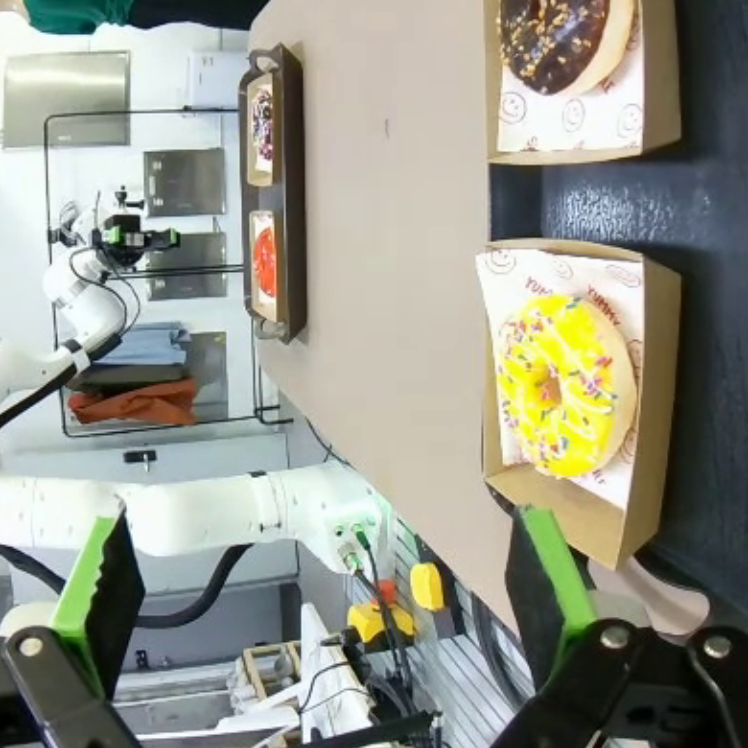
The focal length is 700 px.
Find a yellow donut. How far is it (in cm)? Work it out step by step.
Pixel: (566, 384)
Edge pixels: (552, 295), (582, 475)
Size in pixels = sqrt((582 - 552)^2 + (475 - 295)^2) = 182 px
True size ≈ 9.0 cm
Distance from the camera = focal length * true size / size in pixels = 700 * 9.0 / 182 = 34.6 cm
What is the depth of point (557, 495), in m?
0.35
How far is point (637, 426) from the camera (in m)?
0.27
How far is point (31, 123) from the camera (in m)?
3.95
